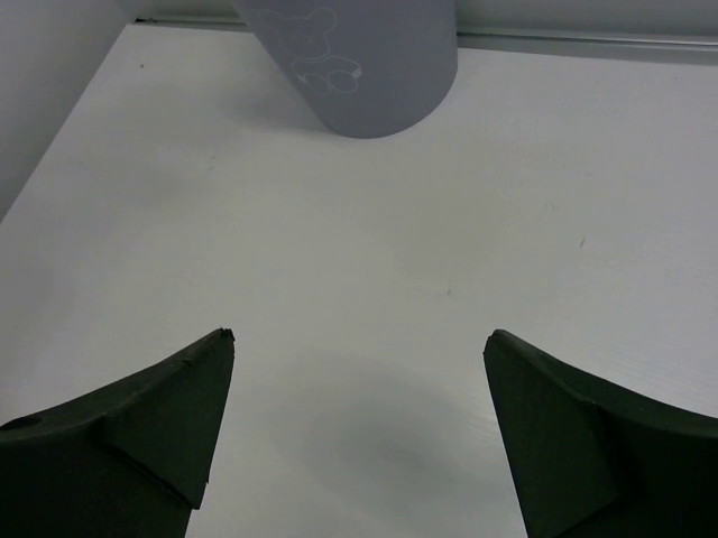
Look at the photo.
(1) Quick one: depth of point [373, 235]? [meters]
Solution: around 0.483 meters
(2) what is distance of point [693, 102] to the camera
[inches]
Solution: around 16.7 inches
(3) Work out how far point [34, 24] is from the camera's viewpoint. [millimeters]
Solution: around 759 millimeters
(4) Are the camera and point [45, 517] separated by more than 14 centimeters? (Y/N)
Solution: N
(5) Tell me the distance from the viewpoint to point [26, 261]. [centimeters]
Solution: around 65.1 centimeters
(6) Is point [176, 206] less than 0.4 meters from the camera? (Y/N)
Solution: N
